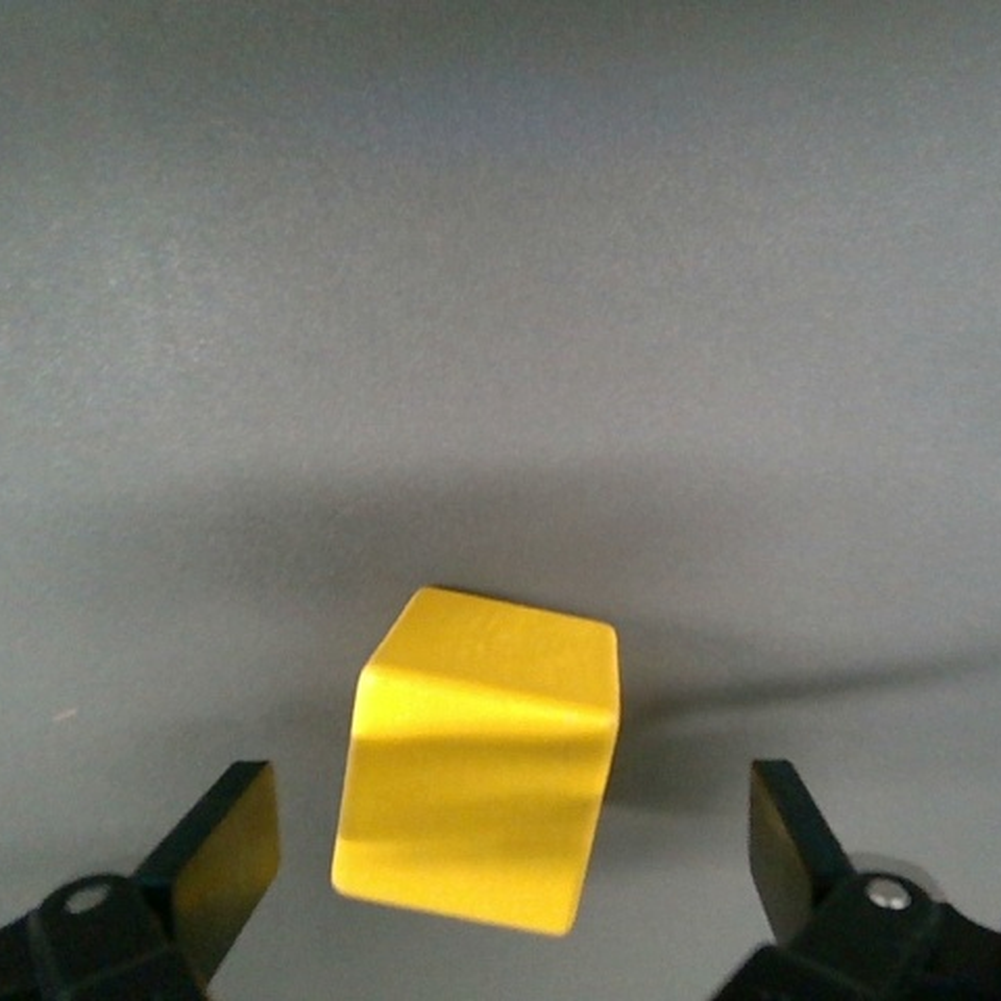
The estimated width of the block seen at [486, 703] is 4.7 centimeters.
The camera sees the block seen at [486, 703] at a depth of 14.4 centimeters.
